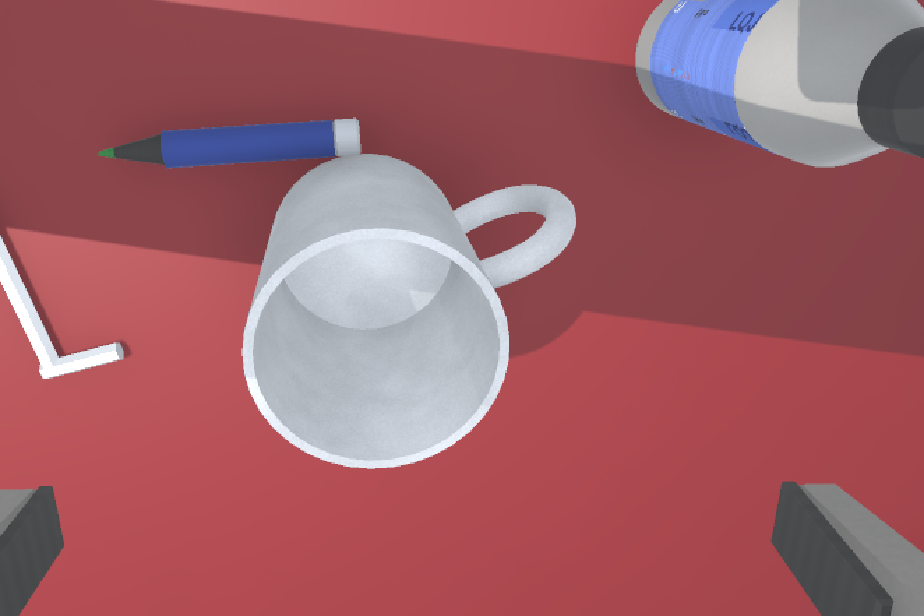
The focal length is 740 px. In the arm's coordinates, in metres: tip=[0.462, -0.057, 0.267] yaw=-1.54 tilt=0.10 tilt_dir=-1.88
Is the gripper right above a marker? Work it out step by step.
Marker: pixel (244, 144)
Where the gripper would land: (364, 171)
Gap right in the picture ≈ -0.045 m
Gap up in the picture ≈ 0.014 m
Picture right, in the arm's axes = (cos(yaw), sin(yaw)) = (cos(-1.54), sin(-1.54)) = (0.031, -1.000)
Picture up, in the arm's axes = (-sin(yaw), cos(yaw)) = (1.000, 0.031)
Move = gap right * picture right + gap up * picture up = -0.045 * (0.031, -1.000) + 0.014 * (1.000, 0.031) = (0.013, 0.045) m
Goal = tip + move = (0.462, -0.057) + (0.013, 0.045) = (0.475, -0.012) m
Length of the move = sqrt(0.013^2 + 0.045^2) = 0.047 m
Lined up (within 0.02 m)? 0.047 >= 0.02, so no
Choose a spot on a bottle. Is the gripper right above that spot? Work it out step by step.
Bottle: pixel (820, 70)
Where the gripper would land: (364, 171)
Gap right in the picture ≈ 0.116 m
Gap up in the picture ≈ 0.046 m
Picture right, in the arm's axes = (cos(yaw), sin(yaw)) = (cos(-1.54), sin(-1.54)) = (0.031, -1.000)
Picture up, in the arm's axes = (-sin(yaw), cos(yaw)) = (1.000, 0.031)
Move = gap right * picture right + gap up * picture up = 0.116 * (0.031, -1.000) + 0.046 * (1.000, 0.031) = (0.050, -0.115) m
Goal = tip + move = (0.462, -0.057) + (0.050, -0.115) = (0.512, -0.172) m
Length of the move = sqrt(0.050^2 + (-0.115)^2) = 0.125 m
Lined up (within 0.02 m)? 0.125 >= 0.02, so no
